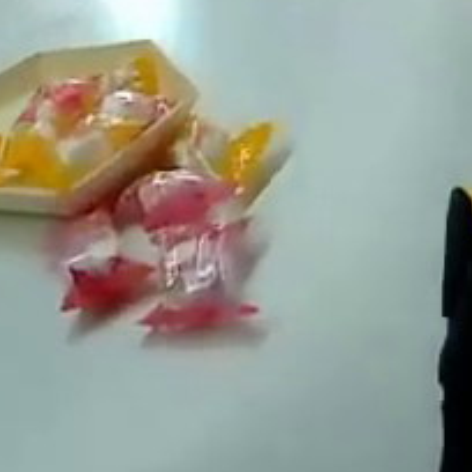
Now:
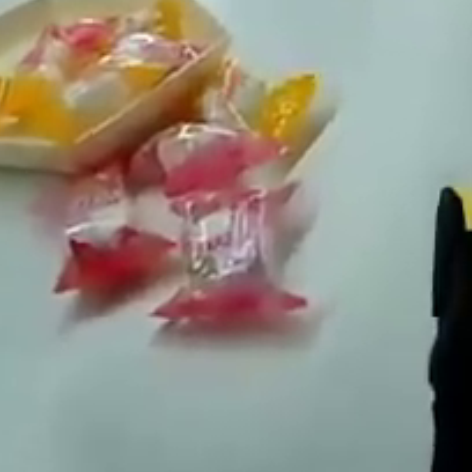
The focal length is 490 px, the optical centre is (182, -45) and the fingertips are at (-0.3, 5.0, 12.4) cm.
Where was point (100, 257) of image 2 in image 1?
[95, 282]
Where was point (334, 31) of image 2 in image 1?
[297, 74]
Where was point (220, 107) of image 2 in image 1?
[190, 155]
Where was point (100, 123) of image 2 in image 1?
[89, 173]
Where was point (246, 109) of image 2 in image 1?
[211, 156]
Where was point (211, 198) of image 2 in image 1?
[182, 231]
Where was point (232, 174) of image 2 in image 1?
[199, 211]
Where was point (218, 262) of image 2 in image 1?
[186, 281]
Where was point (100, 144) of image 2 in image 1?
[90, 191]
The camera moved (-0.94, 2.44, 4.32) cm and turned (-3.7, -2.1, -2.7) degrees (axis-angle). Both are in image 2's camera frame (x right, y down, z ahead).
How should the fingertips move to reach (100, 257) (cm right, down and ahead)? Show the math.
In image 1: (95, 282)
Lens distortion: too large to triangulate
Estimated depth: about 14.9 cm
Right of the camera: about -2.9 cm
Down from the camera: about 10.8 cm
Offset = (right, down, depth) - fingertips = (-2.9, 10.8, 14.9) - (-0.3, 5.0, 12.4) = (-2.6, 5.8, 2.5) cm
Between the fingers? no
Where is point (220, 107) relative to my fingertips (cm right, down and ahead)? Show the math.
In image 1: (190, 155)
Lens distortion: too large to triangulate
Estimated depth: about 22.9 cm
Right of the camera: about 1.9 cm
Down from the camera: about 7.4 cm
Offset = (right, down, depth) - fingertips = (1.9, 7.4, 22.9) - (-0.3, 5.0, 12.4) = (2.2, 2.4, 10.5) cm
Between the fingers? no
